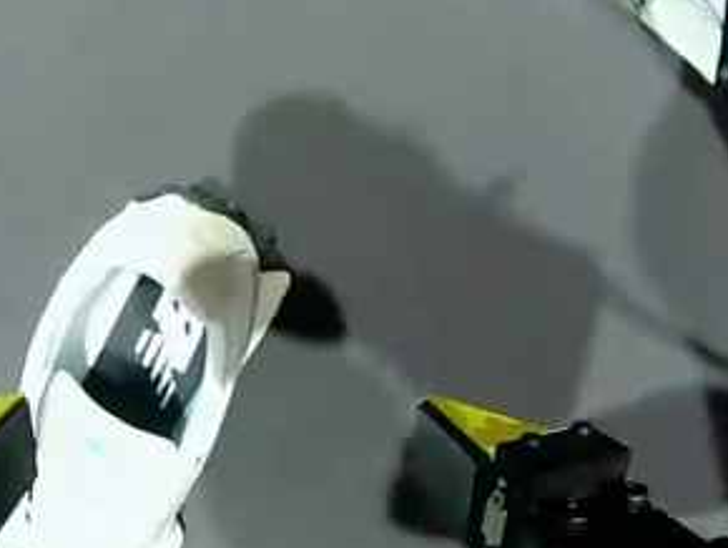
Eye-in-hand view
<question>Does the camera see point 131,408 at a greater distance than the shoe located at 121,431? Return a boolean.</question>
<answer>true</answer>
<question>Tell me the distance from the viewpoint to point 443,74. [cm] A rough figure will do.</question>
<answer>28 cm</answer>
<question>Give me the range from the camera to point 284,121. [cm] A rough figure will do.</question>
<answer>27 cm</answer>
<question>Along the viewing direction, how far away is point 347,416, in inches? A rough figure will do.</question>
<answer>11 in</answer>
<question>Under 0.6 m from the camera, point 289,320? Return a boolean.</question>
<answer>true</answer>
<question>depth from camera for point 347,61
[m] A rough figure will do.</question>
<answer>0.28 m</answer>
